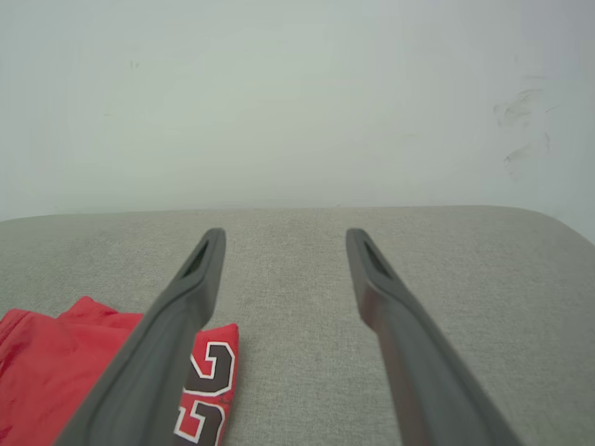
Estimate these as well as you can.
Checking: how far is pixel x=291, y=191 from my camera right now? 0.709 meters
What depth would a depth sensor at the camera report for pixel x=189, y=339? 0.073 meters
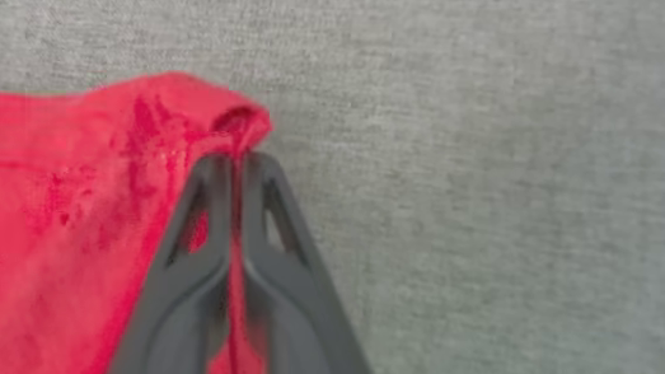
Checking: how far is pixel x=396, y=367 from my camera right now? 0.140 meters
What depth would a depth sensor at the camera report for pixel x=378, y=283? 0.142 meters
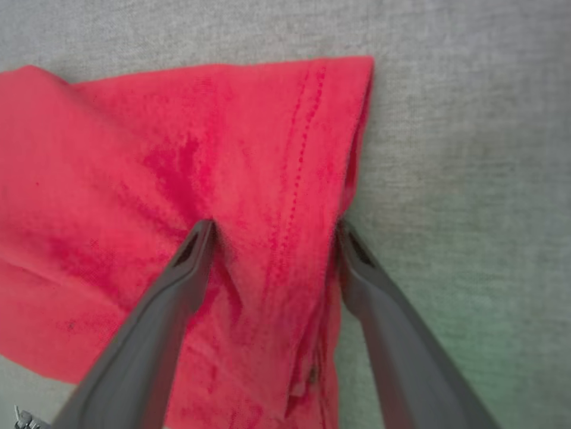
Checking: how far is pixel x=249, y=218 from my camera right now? 0.098 meters
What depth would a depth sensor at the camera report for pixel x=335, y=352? 0.100 meters
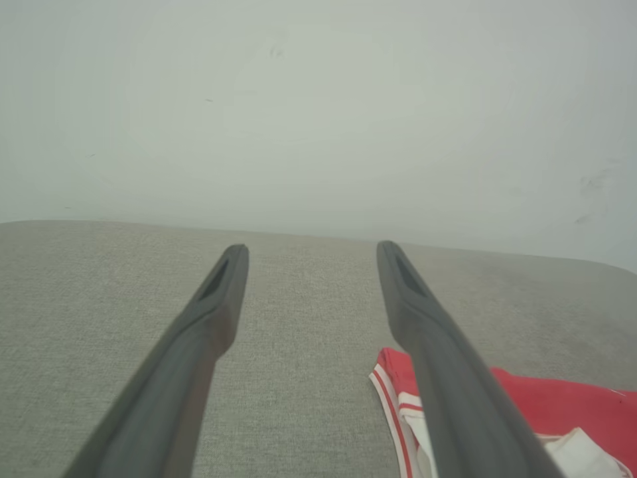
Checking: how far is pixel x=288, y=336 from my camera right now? 0.307 meters
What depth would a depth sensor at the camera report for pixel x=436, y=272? 0.447 meters
